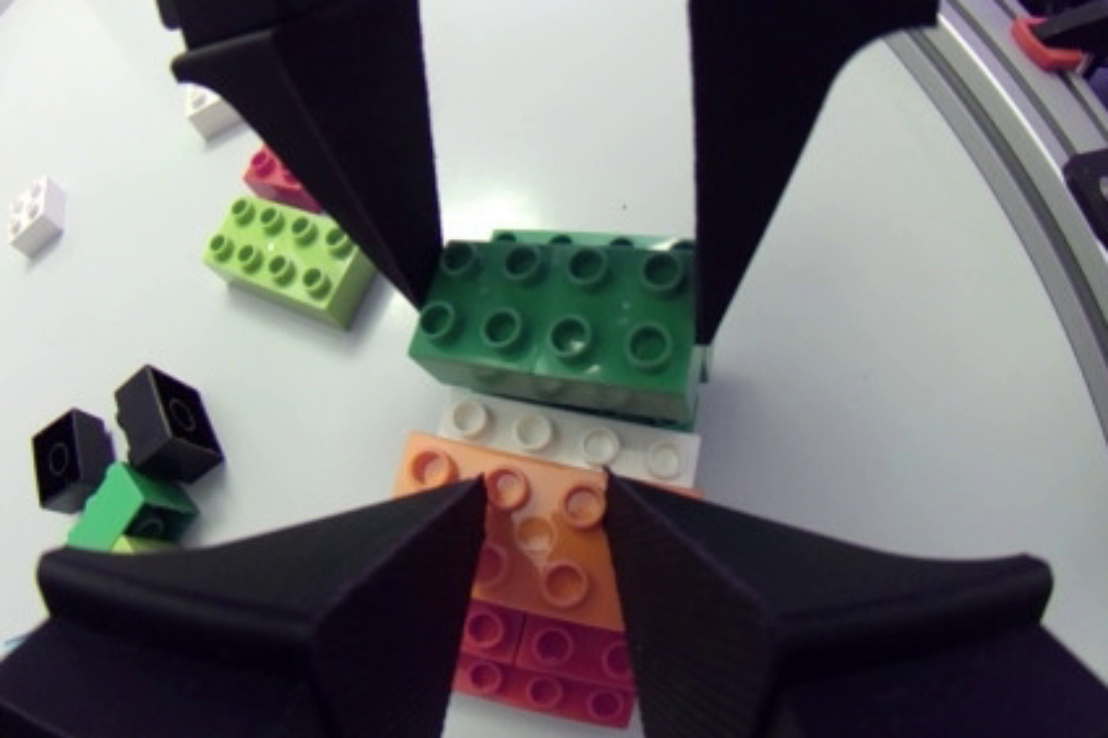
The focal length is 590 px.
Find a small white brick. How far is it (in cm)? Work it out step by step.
Pixel: (535, 431)
Edge pixels: (444, 414), (698, 462)
Span in pixels = √((698 − 444)² + (462 − 414)²) = 258 px
True span ≈ 6.2 cm
Distance = focal length × true span ÷ span in pixels = 590 × 6.2 ÷ 258 = 14.2 cm
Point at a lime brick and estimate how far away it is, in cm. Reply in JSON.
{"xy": [282, 251], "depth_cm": 18.6}
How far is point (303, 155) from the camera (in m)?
0.10
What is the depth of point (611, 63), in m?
0.23
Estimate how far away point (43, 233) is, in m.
0.23
